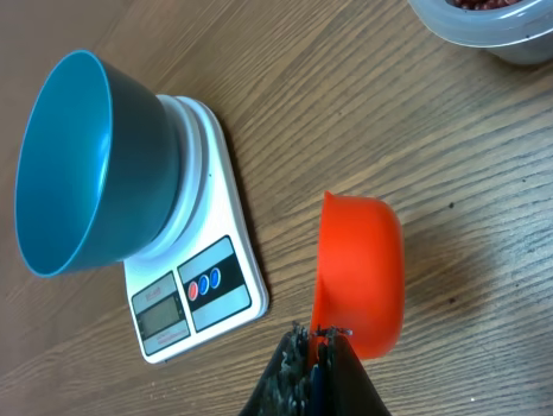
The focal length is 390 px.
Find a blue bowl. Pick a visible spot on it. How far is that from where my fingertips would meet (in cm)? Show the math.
Where the fingertips would meet: pixel (324, 353), depth ≈ 9.5 cm
Blue bowl: pixel (89, 132), depth ≈ 34.9 cm
Forward = object depth - fingertip depth = 34.9 - 9.5 = 25.4 cm
Right of the fingertips ≈ -21.5 cm
Down from the fingertips ≈ -10.7 cm
Total distance = √(forward² + right² + down²) = √(25.4² + (-21.5)² + (-10.7)²) = 35.0 cm
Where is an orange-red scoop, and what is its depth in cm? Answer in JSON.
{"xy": [358, 303], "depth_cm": 12.5}
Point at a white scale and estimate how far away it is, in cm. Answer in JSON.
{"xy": [195, 287], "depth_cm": 30.1}
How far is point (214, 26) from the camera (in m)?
0.366
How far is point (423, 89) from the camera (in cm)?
23.1
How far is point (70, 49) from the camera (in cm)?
52.9
